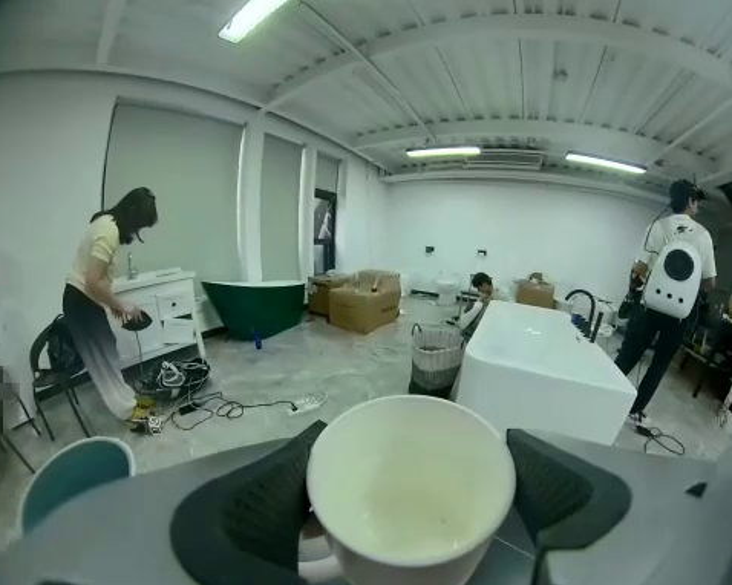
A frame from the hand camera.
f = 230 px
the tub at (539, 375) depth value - 0.72 m
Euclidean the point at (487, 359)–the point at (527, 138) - 3.86 m
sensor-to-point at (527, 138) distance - 2.79 m
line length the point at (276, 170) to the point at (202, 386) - 2.89 m
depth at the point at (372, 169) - 4.80 m
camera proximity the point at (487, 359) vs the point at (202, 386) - the point at (487, 359)
